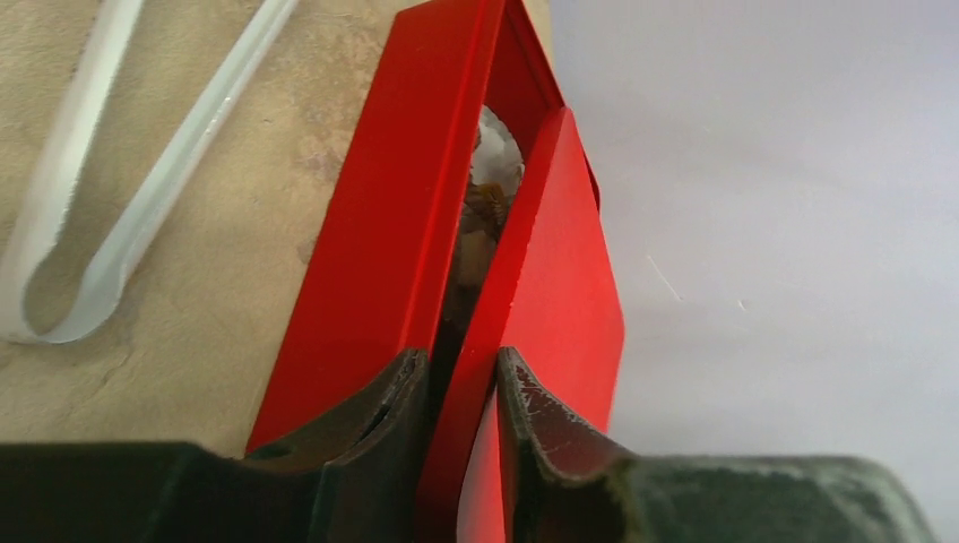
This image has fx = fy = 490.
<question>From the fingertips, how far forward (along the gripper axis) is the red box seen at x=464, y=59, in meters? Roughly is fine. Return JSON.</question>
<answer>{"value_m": 0.13}</answer>
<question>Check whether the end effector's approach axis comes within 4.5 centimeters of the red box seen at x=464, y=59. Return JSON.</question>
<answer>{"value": true}</answer>
